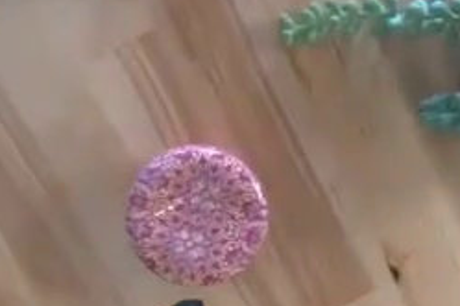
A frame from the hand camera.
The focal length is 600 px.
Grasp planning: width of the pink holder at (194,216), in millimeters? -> My estimate is 61 mm.
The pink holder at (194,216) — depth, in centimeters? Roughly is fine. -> 26 cm, roughly.
